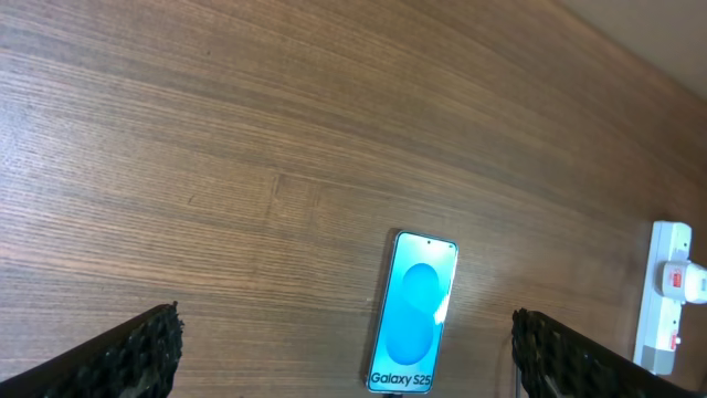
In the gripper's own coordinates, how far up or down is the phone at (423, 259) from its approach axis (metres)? 0.128m down
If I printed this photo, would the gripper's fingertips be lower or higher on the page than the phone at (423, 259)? lower
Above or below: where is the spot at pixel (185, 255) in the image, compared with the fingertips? above
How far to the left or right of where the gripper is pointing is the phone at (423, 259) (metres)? 0.066m to the right
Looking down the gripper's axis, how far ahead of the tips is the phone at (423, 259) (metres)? 0.210m
